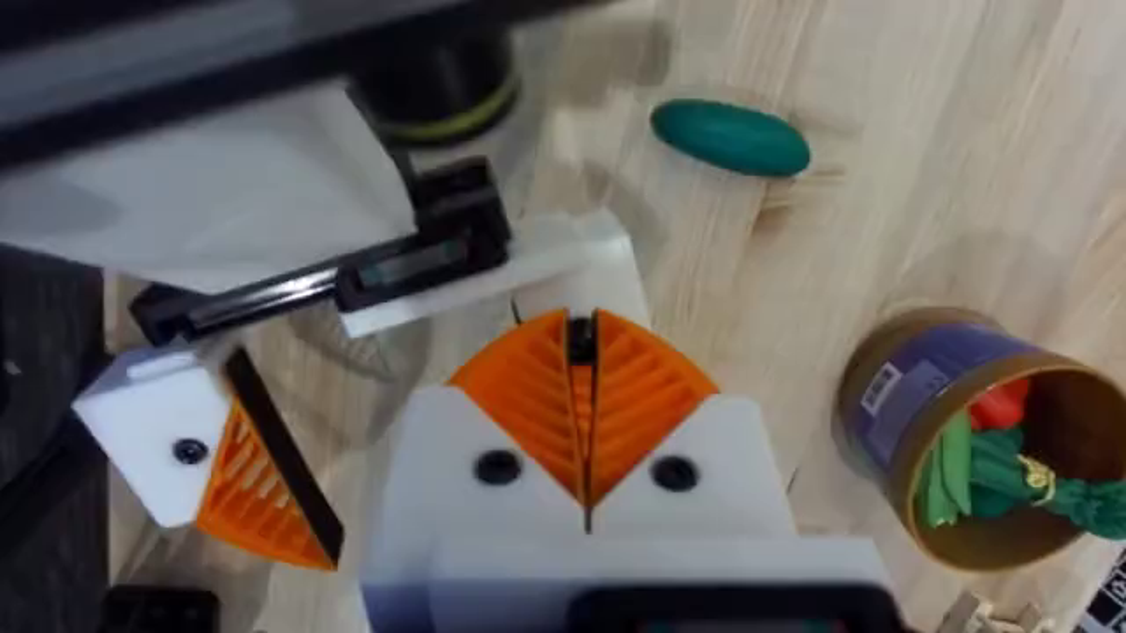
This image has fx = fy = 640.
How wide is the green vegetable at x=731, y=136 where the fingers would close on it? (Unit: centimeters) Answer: 3 cm
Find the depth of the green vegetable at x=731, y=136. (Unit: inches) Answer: 13 in
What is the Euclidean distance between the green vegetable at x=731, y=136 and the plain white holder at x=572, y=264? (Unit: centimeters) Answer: 18 cm
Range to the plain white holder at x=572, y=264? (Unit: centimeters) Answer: 19 cm
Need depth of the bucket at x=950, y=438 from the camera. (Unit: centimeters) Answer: 36 cm
